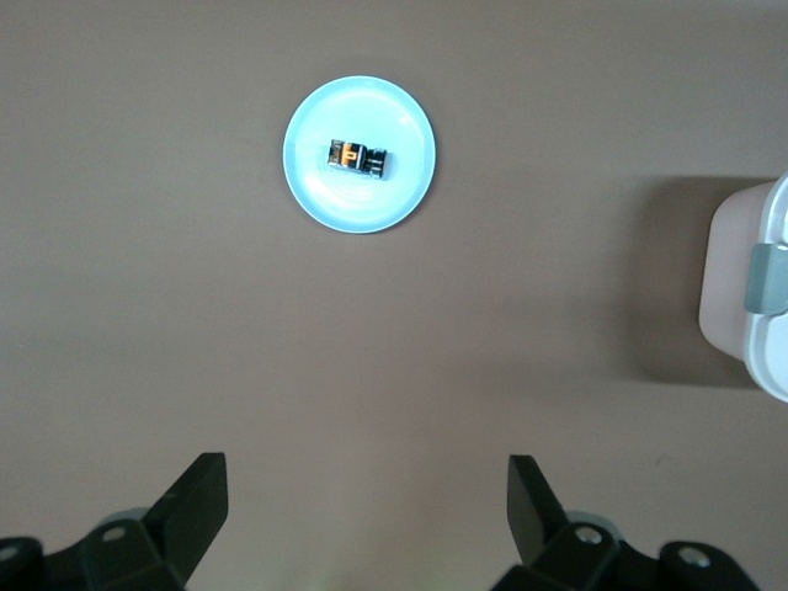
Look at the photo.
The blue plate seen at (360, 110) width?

18 cm

